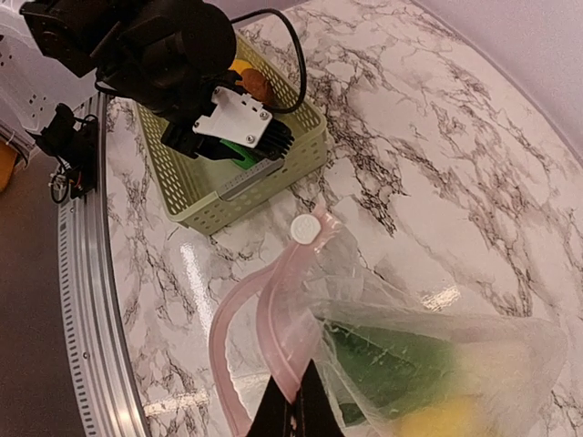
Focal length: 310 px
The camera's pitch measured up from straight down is 26 deg.
